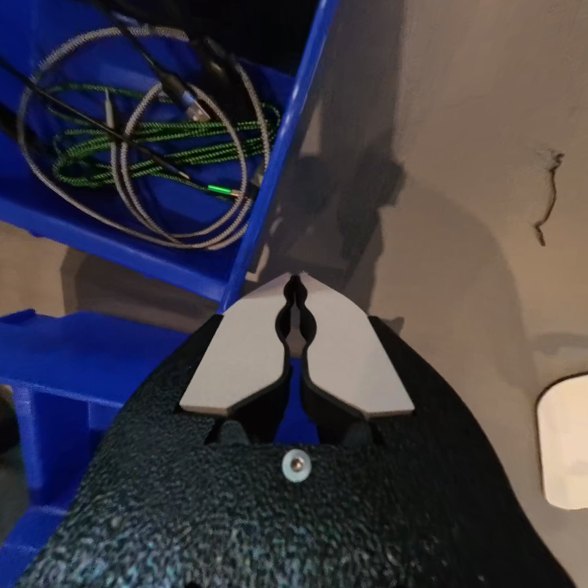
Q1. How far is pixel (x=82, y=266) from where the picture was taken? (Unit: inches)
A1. 8.4 in.

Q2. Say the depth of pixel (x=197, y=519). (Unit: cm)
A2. 4.3 cm.

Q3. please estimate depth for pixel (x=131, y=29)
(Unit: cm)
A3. 15.8 cm.

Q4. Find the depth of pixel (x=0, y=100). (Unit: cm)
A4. 16.0 cm.

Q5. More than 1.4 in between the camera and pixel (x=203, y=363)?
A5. Yep.

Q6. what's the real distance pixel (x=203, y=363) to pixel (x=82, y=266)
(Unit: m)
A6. 0.214 m.

